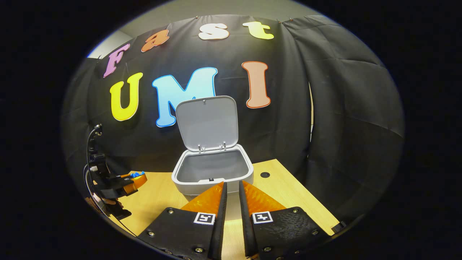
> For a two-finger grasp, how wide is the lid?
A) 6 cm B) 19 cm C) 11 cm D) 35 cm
B)
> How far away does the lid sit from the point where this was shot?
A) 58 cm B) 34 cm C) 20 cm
B)
